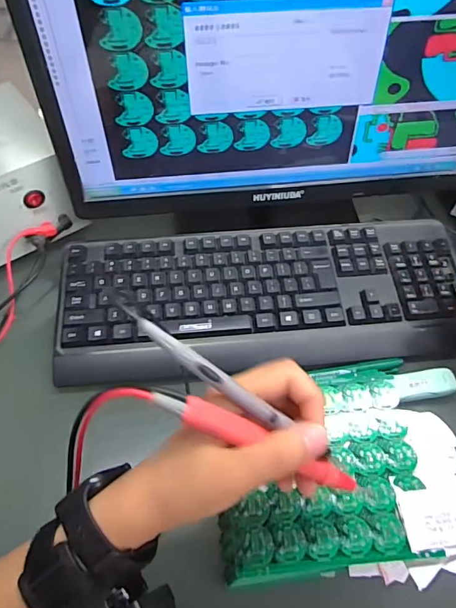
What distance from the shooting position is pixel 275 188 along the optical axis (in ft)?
1.607

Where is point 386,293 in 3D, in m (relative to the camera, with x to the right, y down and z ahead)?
(0.167, -0.011, 0.471)

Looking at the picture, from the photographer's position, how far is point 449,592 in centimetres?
36.0

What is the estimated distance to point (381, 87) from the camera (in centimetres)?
42.0

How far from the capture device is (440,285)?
1.565 feet

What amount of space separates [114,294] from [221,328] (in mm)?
114

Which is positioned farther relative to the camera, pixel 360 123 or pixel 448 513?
pixel 360 123

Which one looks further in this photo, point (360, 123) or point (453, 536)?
point (360, 123)

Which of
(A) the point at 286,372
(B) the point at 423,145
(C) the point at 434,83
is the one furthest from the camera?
(B) the point at 423,145

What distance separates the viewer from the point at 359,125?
0.446 metres

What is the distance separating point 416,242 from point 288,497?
0.330 meters

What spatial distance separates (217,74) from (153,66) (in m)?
0.057

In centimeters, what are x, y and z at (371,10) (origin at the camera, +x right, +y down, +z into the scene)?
(12.1, -24.8, 37.0)

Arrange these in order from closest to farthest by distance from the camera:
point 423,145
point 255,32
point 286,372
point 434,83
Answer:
point 286,372, point 255,32, point 434,83, point 423,145

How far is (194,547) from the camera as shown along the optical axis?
36.9 cm

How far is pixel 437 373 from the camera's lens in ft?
1.418

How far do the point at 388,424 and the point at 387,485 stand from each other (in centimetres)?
4.1

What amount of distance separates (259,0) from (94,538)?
0.404 metres

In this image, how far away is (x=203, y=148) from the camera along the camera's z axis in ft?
1.457

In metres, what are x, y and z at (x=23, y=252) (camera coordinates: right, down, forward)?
(-0.227, -0.058, 0.502)

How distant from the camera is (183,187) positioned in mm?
476

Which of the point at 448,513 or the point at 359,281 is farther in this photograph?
the point at 359,281

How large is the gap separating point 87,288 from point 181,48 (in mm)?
244
